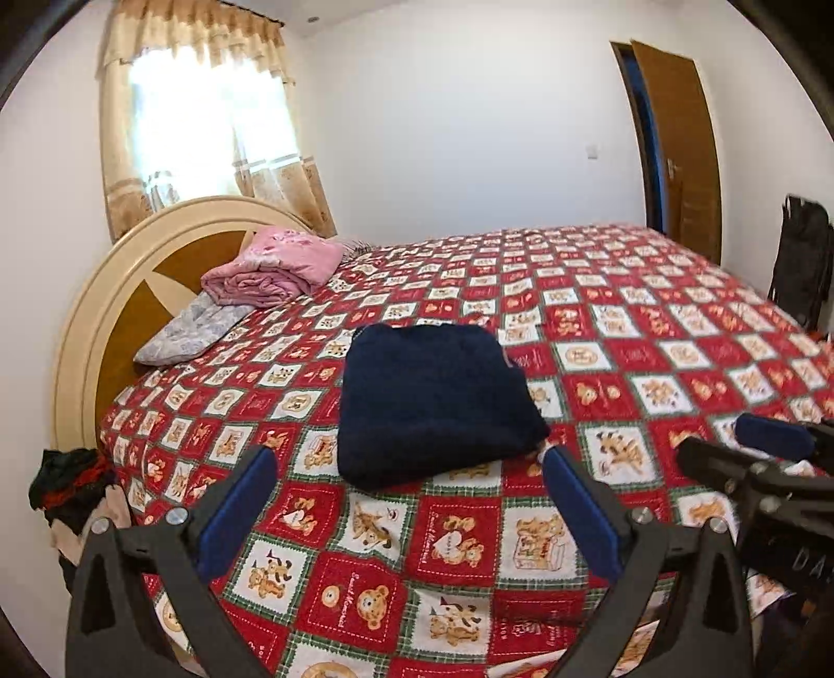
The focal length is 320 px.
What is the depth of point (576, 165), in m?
1.842
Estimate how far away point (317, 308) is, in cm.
93.6
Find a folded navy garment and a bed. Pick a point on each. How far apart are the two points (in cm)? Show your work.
Folded navy garment: pixel (435, 401), depth ≈ 35.9 cm
Bed: pixel (651, 334), depth ≈ 44.4 cm
Gap across the image ≈ 41.0 cm
Depth gap = 44.4 − 35.9 = 8.5 cm
Total distance = √(gap across the image² + depth gap²) = √(41.0² + 8.5²) = 41.9 cm
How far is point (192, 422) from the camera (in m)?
0.524
